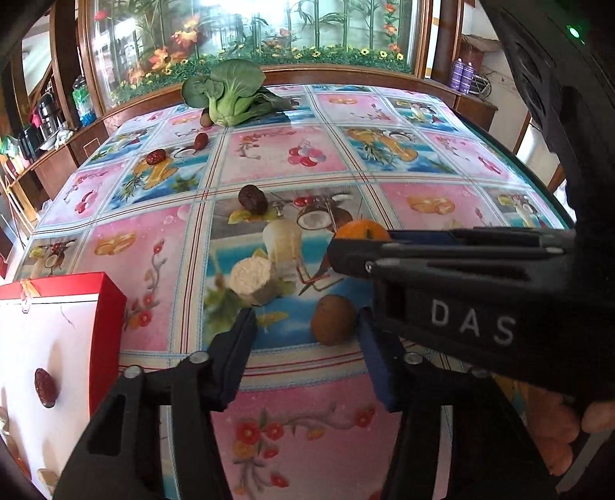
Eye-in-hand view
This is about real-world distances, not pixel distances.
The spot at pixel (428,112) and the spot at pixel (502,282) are 50.1 centimeters apart.
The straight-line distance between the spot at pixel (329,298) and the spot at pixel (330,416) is 6.0 centimeters.
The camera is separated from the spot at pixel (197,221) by 17.3 centimeters.
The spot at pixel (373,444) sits 8.3 centimeters from the camera.
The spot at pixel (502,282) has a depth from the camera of 3.2 centimeters.
